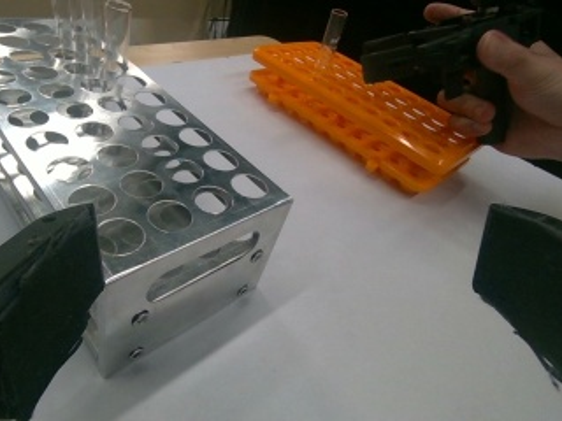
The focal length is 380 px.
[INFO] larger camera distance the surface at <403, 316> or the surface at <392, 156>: the surface at <392, 156>
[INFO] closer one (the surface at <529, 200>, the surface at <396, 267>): the surface at <396, 267>
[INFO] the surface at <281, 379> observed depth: 19.7 cm
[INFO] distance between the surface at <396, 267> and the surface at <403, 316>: 4.4 cm
